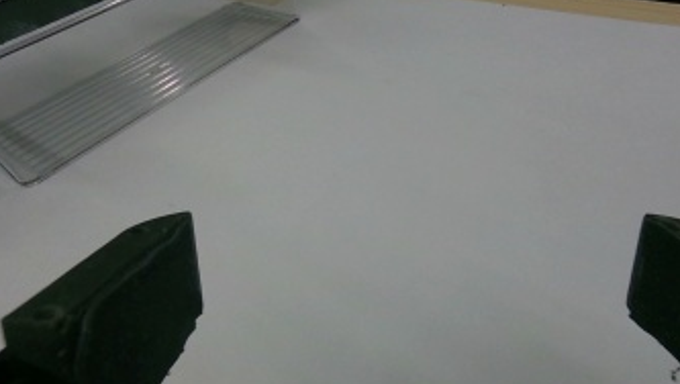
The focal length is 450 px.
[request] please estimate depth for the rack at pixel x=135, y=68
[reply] About 0.373 meters from the camera.
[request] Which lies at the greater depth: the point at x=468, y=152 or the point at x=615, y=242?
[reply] I'd go with the point at x=468, y=152.
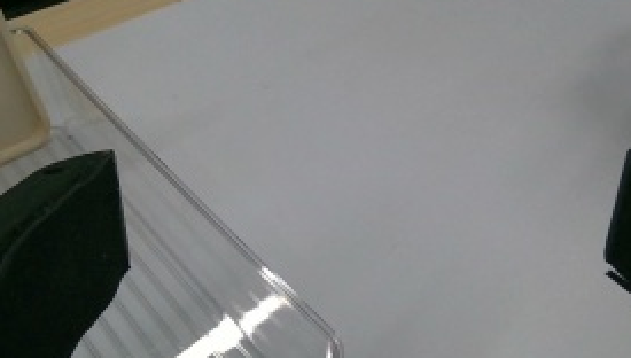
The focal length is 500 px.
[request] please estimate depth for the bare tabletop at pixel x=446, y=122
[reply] About 0.354 meters from the camera.
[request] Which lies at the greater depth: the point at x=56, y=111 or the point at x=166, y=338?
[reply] I'd go with the point at x=56, y=111.
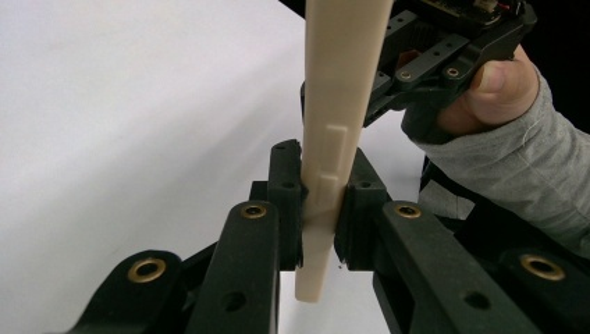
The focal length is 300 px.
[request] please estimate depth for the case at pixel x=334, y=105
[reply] About 0.067 meters from the camera.
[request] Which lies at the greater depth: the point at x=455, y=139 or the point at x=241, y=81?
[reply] I'd go with the point at x=241, y=81.
